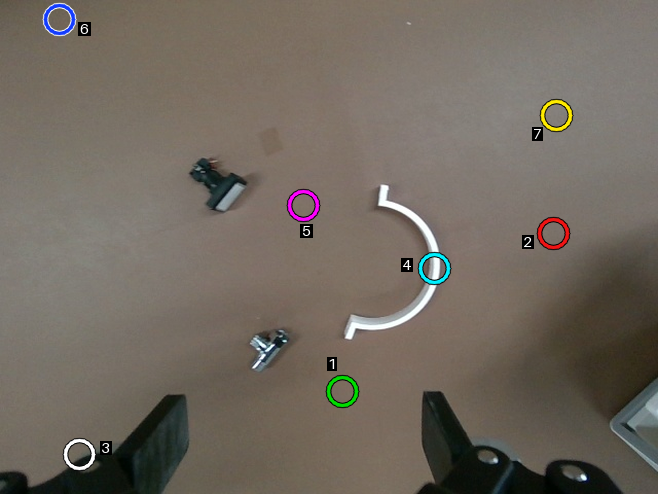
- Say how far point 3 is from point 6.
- Approximately 56.1 cm
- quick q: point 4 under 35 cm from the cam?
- No
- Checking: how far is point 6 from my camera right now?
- Approximately 47.5 cm
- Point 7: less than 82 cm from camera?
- Yes
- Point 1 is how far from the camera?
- Approximately 52.2 cm
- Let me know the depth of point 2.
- Approximately 49.1 cm
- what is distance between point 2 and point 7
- Approximately 14.1 cm
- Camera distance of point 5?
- Approximately 49.4 cm
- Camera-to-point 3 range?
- Approximately 54.1 cm
